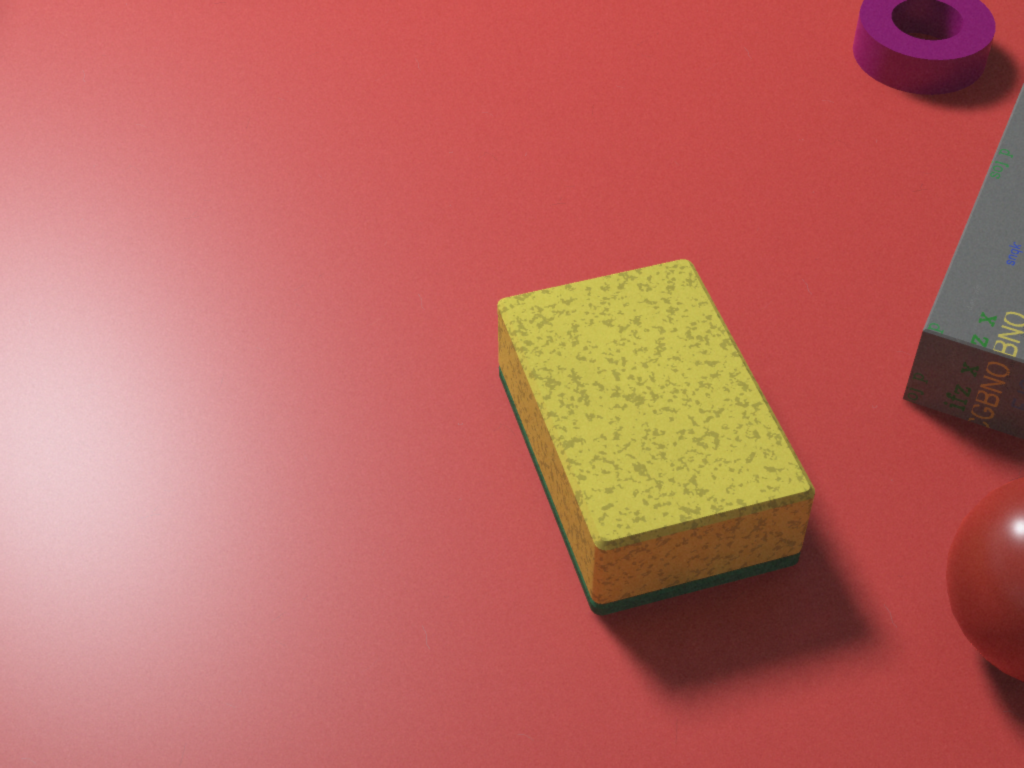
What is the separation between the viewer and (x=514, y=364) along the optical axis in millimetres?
523

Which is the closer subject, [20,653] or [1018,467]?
[20,653]

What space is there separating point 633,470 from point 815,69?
282 millimetres

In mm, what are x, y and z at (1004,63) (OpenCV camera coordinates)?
(225, -146, 682)

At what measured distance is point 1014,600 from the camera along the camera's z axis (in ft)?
1.434

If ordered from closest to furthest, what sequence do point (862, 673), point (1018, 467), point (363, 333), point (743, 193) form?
point (862, 673) < point (1018, 467) < point (363, 333) < point (743, 193)

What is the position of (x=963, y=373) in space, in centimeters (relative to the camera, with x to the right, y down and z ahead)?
(15.9, -0.4, 52.7)

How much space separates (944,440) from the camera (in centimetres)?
53.7

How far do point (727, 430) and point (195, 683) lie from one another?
0.620 feet

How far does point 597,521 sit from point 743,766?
86mm

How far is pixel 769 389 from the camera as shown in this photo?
1.817ft

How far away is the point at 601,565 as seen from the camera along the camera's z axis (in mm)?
467

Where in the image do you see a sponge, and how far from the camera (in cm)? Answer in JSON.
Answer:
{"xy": [650, 436], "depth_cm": 48.8}

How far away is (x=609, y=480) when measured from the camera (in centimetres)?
47.6

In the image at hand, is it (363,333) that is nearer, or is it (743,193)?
(363,333)

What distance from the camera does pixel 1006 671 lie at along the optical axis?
1.493 feet

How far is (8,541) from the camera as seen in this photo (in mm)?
511

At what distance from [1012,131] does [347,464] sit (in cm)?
29.3
